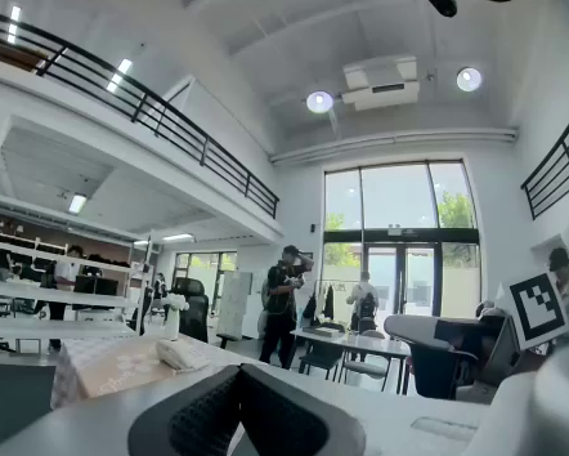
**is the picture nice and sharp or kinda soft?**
it's kinda soft, with fine details looking smeared.

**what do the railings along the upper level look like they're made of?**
black painted metal

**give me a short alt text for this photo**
people in a bright, high-ceilinged workspace

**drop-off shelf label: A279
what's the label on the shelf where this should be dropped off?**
the drop-off shelf label is A279.

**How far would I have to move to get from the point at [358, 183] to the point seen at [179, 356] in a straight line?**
17.3 ft

